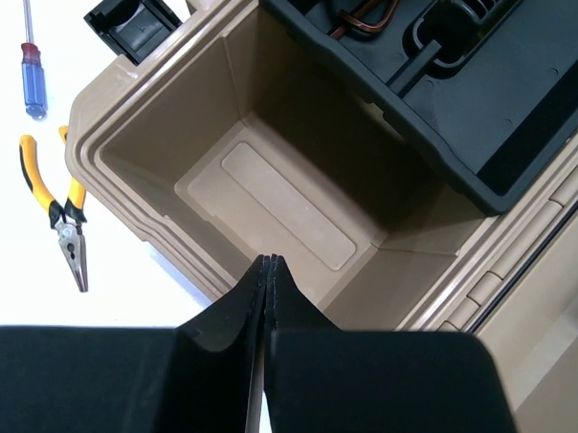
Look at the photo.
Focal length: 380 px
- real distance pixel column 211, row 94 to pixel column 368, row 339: 28 centimeters
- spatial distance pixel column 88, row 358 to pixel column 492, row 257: 24 centimeters
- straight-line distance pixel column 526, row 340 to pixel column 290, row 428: 22 centimeters
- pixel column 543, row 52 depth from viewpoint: 28 centimeters
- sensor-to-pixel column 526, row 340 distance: 20 centimeters
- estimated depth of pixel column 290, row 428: 3 centimeters
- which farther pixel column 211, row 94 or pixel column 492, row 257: pixel column 211, row 94
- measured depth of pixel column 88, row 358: 3 centimeters
